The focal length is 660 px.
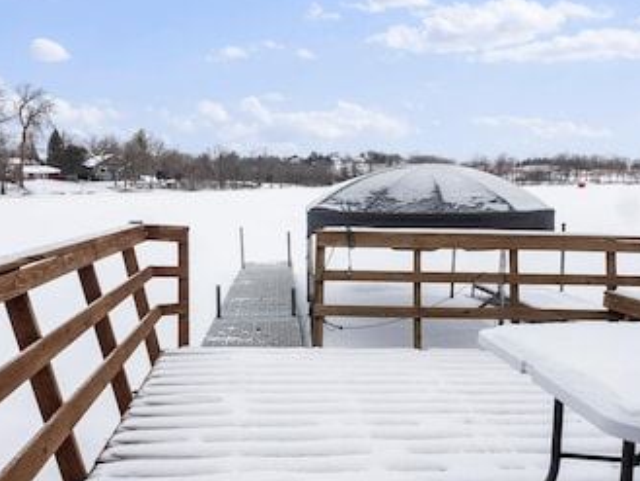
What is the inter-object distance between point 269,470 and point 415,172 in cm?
731

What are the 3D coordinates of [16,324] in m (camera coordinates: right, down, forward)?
(-1.09, 0.30, 2.36)

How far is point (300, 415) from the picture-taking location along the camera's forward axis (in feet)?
10.9

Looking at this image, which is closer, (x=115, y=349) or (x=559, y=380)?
(x=559, y=380)

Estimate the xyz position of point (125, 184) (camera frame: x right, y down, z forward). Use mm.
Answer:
(-21601, -6274, 72208)

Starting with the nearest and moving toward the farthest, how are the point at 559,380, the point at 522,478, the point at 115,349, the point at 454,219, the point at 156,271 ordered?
the point at 559,380 → the point at 522,478 → the point at 115,349 → the point at 156,271 → the point at 454,219

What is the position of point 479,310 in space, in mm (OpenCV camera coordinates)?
(1343, 586, 5698)

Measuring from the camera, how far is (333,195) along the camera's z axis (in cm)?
921

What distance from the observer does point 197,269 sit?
1607 centimetres

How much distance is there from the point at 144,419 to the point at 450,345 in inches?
196

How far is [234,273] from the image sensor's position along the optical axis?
1544 cm

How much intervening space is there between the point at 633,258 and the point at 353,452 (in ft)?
53.6

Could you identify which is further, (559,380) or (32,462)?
(32,462)

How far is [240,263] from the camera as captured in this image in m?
17.0

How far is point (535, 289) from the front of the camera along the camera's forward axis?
422 inches

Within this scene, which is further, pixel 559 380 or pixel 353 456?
pixel 353 456

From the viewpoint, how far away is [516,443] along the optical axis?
3044 mm

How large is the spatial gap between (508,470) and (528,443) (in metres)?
0.33

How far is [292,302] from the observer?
10.4m

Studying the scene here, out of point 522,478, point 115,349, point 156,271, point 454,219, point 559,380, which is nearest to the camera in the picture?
point 559,380

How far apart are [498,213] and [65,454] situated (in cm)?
686

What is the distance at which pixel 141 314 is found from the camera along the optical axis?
4236 millimetres

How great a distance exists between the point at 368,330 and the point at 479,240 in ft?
11.5
